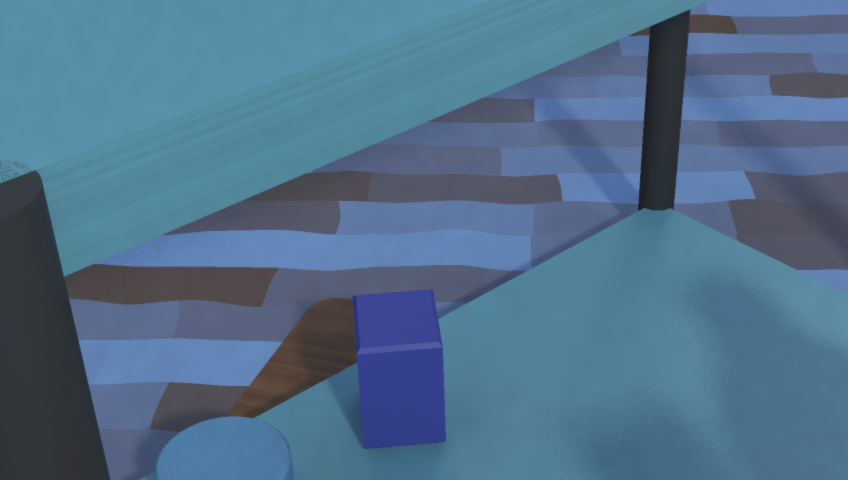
**Question:** In the real world, how long is the block at (399, 368)?
**Answer:** Estimated 2.0 in.

**Question:** Estimate how far from the lens the block at (399, 368) is.
**Answer:** 16.4 in or so.

**Question:** The block at (399, 368) width?
**Answer:** About 1.1 in, judging by the image.

